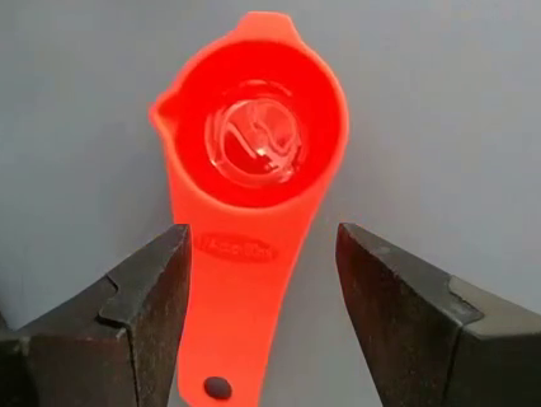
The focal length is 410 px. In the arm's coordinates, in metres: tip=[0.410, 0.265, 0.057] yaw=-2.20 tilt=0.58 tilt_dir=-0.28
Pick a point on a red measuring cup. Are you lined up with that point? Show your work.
Red measuring cup: pixel (250, 112)
Spot straight below the gripper: (284, 250)
Offset right in the image ≈ -0.011 m
Offset up in the image ≈ 0.047 m
Image right, in the arm's axes = (cos(yaw), sin(yaw)) = (cos(-2.20), sin(-2.20)) = (-0.589, -0.808)
Image up, in the arm's axes = (-sin(yaw), cos(yaw)) = (0.808, -0.589)
Move = offset right · image right + offset up · image up = -0.011 · (-0.589, -0.808) + 0.047 · (0.808, -0.589) = (0.044, -0.019) m
Goal = tip + move = (0.410, 0.265) + (0.044, -0.019) = (0.454, 0.246) m
Distance to move = √(0.044² + (-0.019)²) = 0.048 m
Lined up (within 0.02 m)? 0.048 ≥ 0.02, so no
